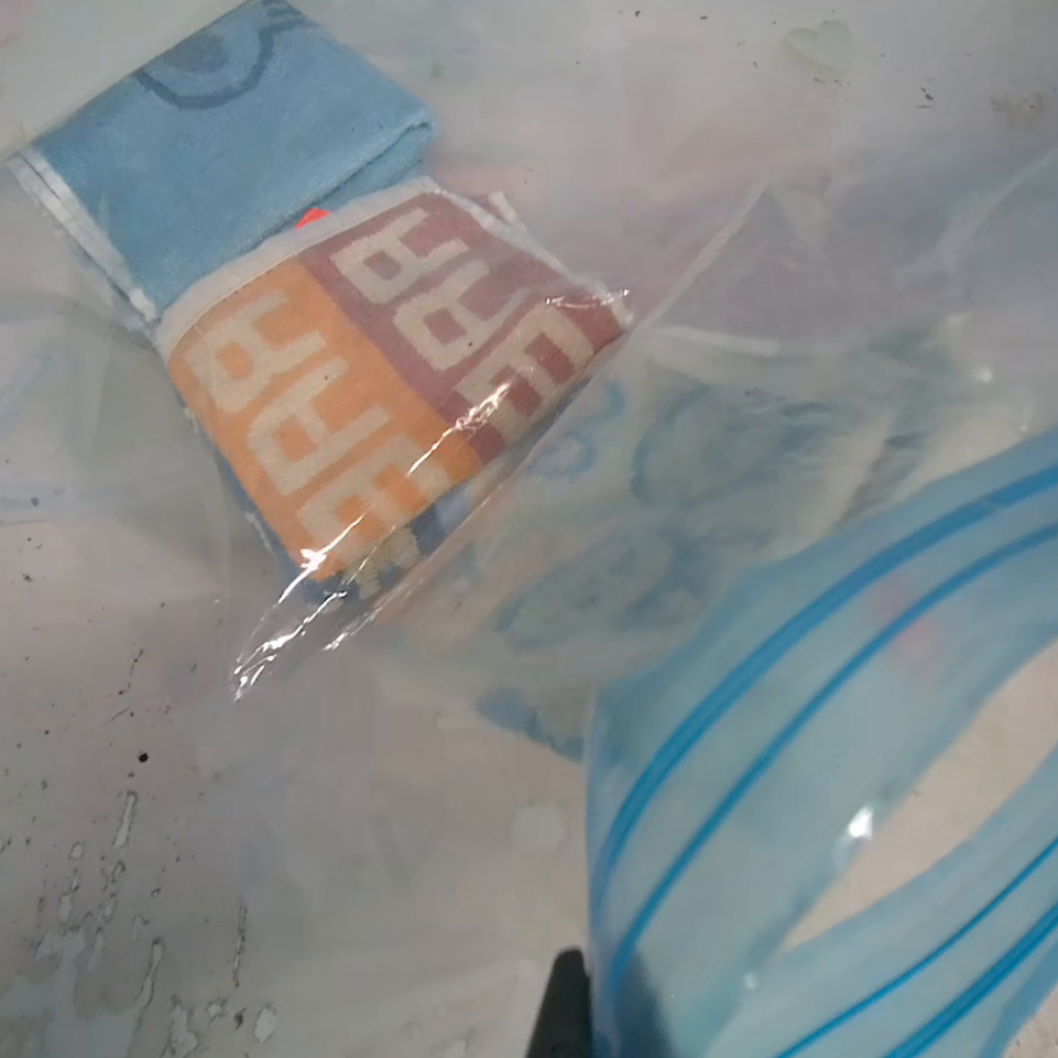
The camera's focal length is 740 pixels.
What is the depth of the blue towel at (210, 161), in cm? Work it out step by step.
True size ≈ 14.0 cm
Endpoints: (79, 243), (368, 63)
Apparent size = √((368 - 79)² + (243 - 63)²) = 340 px
Depth = focal length × true size / apparent size = 740 × 14.0 / 340 = 30.5 cm
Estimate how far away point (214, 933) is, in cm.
22.8
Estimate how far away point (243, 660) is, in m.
0.26
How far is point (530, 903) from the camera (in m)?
0.23
